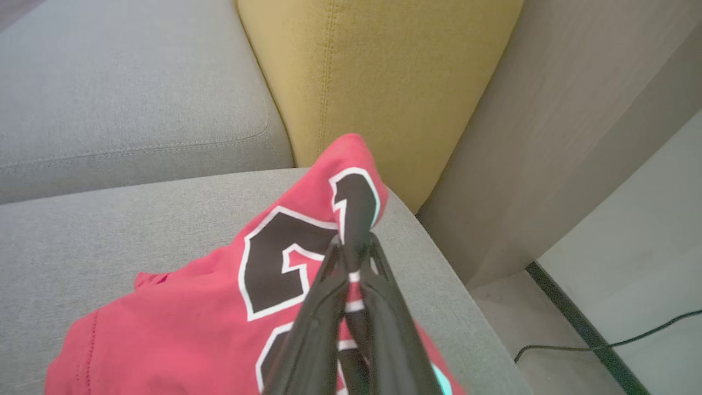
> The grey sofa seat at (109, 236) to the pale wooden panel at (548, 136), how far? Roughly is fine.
546 mm
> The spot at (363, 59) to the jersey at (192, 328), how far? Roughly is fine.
336 mm
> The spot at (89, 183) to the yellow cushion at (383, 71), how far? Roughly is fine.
420 mm
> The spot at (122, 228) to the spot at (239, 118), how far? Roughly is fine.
268 mm
